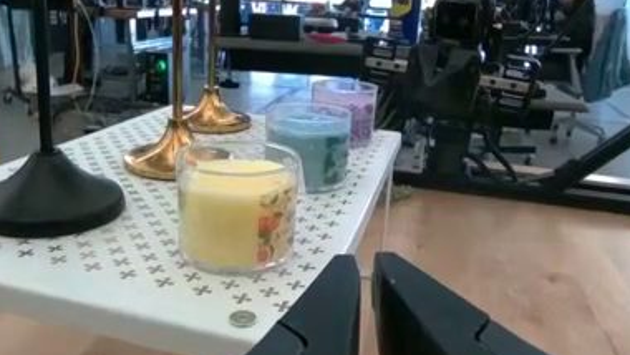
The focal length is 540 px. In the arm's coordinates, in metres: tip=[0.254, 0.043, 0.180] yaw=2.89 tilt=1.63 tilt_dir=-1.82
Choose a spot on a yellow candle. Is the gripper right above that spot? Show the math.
Yellow candle: at (236, 191)
Where the gripper would land: below the image
Offset right in the image ≈ -0.038 m
Offset up in the image ≈ 0.097 m
Image right, in the arm's axes = (cos(yaw), sin(yaw)) = (cos(2.89), sin(2.89)) = (-0.969, 0.249)
Image up, in the arm's axes = (-sin(yaw), cos(yaw)) = (-0.249, -0.969)
Move = offset right × image right + offset up × image up = -0.038 × (-0.969, 0.249) + 0.097 × (-0.249, -0.969) = (0.013, -0.103) m
Target = tip + move = (0.254, 0.043) + (0.013, -0.103) = (0.267, -0.060) m
Distance to move = √(0.013² + (-0.103)²) = 0.104 m
Lined up (within 0.02 m)? 0.104 ≥ 0.02, so no
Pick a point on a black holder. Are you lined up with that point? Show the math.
Black holder: at (52, 203)
Where the gripper would land: below the image
Offset right in the image ≈ -0.124 m
Offset up in the image ≈ 0.127 m
Image right, in the arm's axes = (cos(yaw), sin(yaw)) = (cos(2.89), sin(2.89)) = (-0.969, 0.249)
Image up, in the arm's axes = (-sin(yaw), cos(yaw)) = (-0.249, -0.969)
Move = offset right × image right + offset up × image up = -0.124 × (-0.969, 0.249) + 0.127 × (-0.249, -0.969) = (0.089, -0.154) m
Target = tip + move = (0.254, 0.043) + (0.089, -0.154) = (0.343, -0.111) m
Distance to move = √(0.089² + (-0.154)²) = 0.178 m
Lined up (within 0.02 m)? 0.178 ≥ 0.02, so no
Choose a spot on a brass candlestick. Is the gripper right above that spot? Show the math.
Brass candlestick: at (211, 120)
Where the gripper would land: below the image
Offset right in the image ≈ -0.086 m
Offset up in the image ≈ 0.320 m
Image right, in the arm's axes = (cos(yaw), sin(yaw)) = (cos(2.89), sin(2.89)) = (-0.969, 0.249)
Image up, in the arm's axes = (-sin(yaw), cos(yaw)) = (-0.249, -0.969)
Move = offset right × image right + offset up × image up = -0.086 × (-0.969, 0.249) + 0.320 × (-0.249, -0.969) = (0.004, -0.331) m
Target = tip + move = (0.254, 0.043) + (0.004, -0.331) = (0.258, -0.288) m
Distance to move = √(0.004² + (-0.331)²) = 0.331 m
Lined up (within 0.02 m)? 0.331 ≥ 0.02, so no
